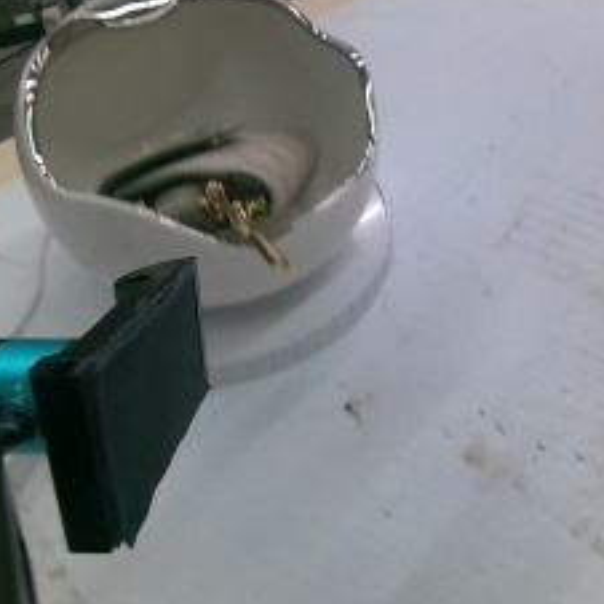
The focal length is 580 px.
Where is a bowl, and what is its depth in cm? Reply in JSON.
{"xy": [191, 86], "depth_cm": 26.7}
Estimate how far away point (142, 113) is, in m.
0.261
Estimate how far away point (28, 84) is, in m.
0.198
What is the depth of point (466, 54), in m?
0.430
